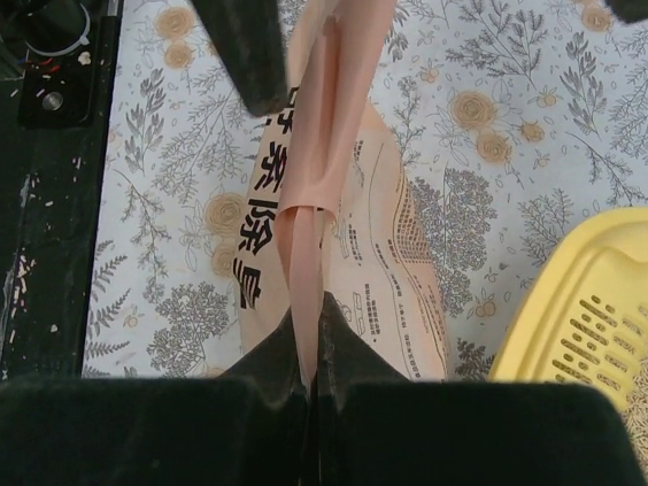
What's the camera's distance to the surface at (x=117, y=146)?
~16.1 inches
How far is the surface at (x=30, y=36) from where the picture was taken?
~16.0 inches
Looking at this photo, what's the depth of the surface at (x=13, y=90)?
~17.1 inches
